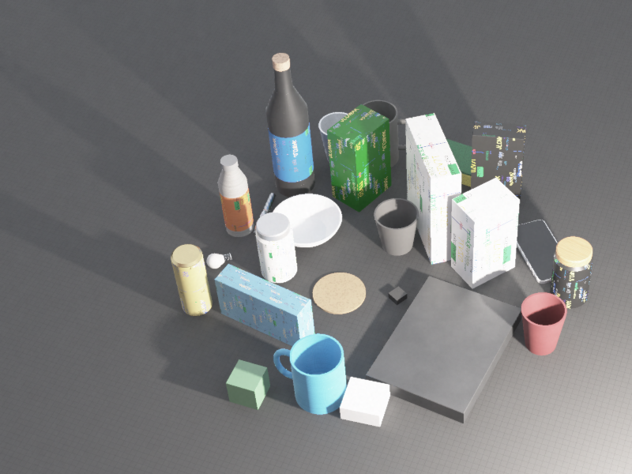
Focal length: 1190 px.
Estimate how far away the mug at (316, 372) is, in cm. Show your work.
Real span ~ 12.6 cm
Endpoints: (300, 339), (335, 409)
Span in pixels = sqrt((335 - 300)**2 + (409 - 339)**2) = 78 px
Depth = focal length * real span / span in pixels = 1190 * 12.6 / 78 = 192.2 cm
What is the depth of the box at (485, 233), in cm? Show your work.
Real span ~ 11.0 cm
Endpoints: (451, 232), (516, 234)
Span in pixels = sqrt((516 - 451)**2 + (234 - 232)**2) = 65 px
Depth = focal length * real span / span in pixels = 1190 * 11.0 / 65 = 201.4 cm
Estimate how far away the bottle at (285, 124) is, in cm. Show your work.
Real span ~ 7.3 cm
Endpoints: (268, 127), (308, 122)
Span in pixels = sqrt((308 - 268)**2 + (127 - 122)**2) = 40 px
Depth = focal length * real span / span in pixels = 1190 * 7.3 / 40 = 217.2 cm
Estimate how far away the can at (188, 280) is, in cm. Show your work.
Real span ~ 5.0 cm
Endpoints: (177, 283), (206, 277)
Span in pixels = sqrt((206 - 177)**2 + (283 - 277)**2) = 30 px
Depth = focal length * real span / span in pixels = 1190 * 5.0 / 30 = 198.3 cm
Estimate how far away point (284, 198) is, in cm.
225.5
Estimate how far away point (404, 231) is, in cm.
207.6
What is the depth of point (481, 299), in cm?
201.0
